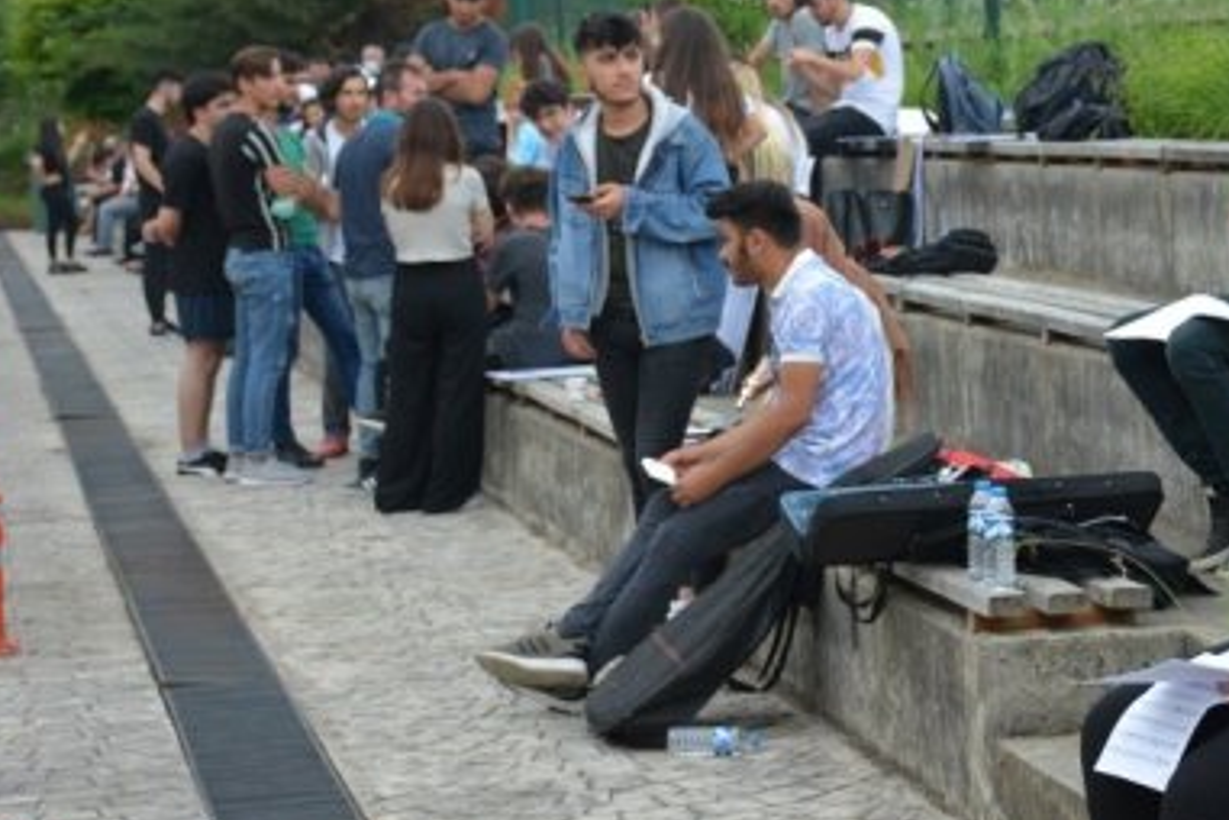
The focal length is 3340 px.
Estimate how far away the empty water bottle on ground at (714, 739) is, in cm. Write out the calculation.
Opposite edges: (667, 741), (762, 741)
Real size: about 26.0 cm
Size in the image = 762 - 667 = 95 px
Distance = focal length * real size / size in the image = 3340 * 26.0 / 95 = 914.1 cm
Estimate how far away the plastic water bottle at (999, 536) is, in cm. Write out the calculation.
Opposite edges: (997, 485), (1004, 588)
Real size: about 25.1 cm
Size in the image = sqrt((1004 - 997)^2 + (588 - 485)^2) = 103 px
Distance = focal length * real size / size in the image = 3340 * 25.1 / 103 = 813.9 cm
